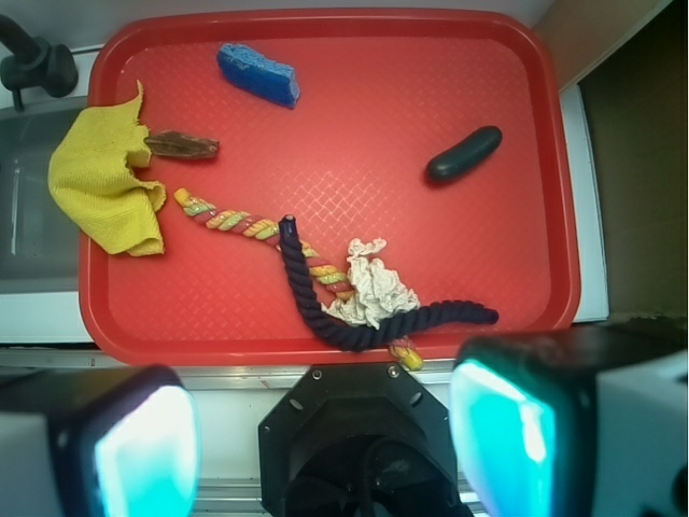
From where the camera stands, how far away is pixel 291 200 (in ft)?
0.997

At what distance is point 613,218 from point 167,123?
40.9cm

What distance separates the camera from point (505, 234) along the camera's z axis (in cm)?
30.5

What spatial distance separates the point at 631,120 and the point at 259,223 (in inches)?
12.66

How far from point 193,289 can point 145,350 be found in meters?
0.062

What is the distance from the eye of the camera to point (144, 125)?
300 millimetres

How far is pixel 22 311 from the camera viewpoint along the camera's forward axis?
12.14 inches

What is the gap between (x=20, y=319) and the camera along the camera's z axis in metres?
0.308

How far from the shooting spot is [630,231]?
0.285m

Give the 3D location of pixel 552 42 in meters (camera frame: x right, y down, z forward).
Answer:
(0.208, -0.204, 0.303)

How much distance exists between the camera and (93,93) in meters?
0.300

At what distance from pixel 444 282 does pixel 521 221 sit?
90 mm

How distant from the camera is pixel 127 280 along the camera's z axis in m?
0.299

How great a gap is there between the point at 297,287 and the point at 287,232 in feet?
0.147

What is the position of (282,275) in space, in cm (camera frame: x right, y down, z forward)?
(-3.8, 1.0, 29.9)

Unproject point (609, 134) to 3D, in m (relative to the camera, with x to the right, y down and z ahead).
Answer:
(0.252, -0.115, 0.295)

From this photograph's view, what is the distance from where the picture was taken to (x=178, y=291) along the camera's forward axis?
0.978ft

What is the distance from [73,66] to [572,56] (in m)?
0.458
